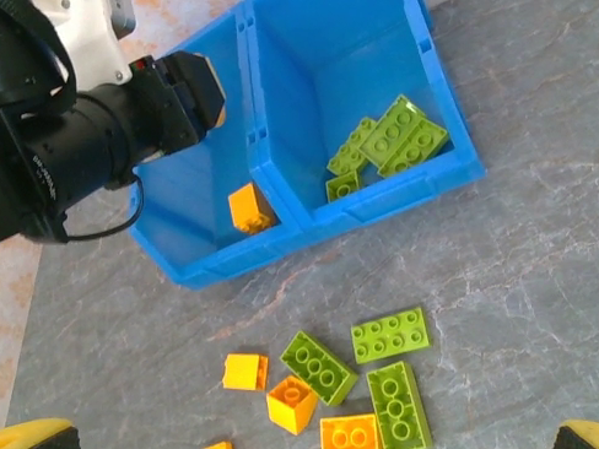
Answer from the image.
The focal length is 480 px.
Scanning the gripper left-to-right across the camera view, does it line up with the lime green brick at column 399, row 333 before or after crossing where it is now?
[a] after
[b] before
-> a
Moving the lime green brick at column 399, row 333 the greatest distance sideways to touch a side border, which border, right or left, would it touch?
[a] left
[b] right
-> a
